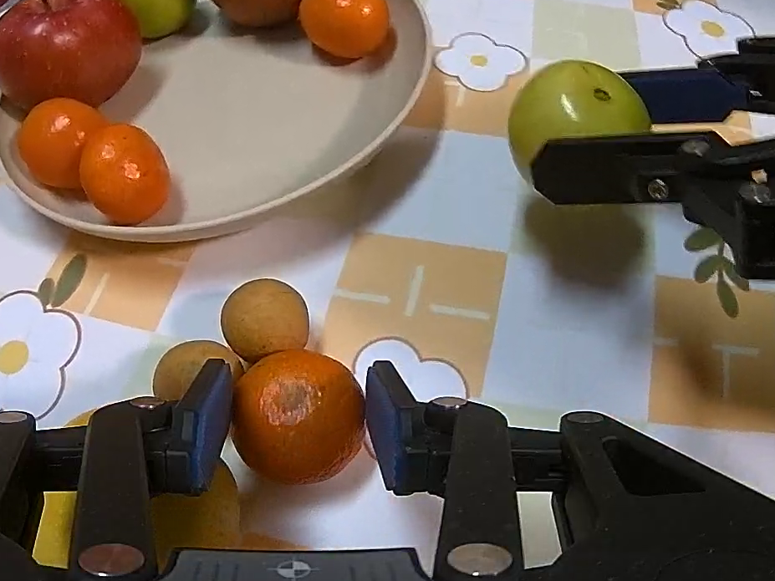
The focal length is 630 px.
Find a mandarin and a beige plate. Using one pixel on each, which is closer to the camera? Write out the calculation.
Mandarin: pixel (296, 404), depth ≈ 14.7 cm
Beige plate: pixel (254, 121), depth ≈ 26.0 cm
Compare the depths: 14.7 < 26.0
Answer: mandarin
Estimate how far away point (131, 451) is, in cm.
8.7
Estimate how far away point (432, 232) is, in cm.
21.9
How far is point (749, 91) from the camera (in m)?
0.16
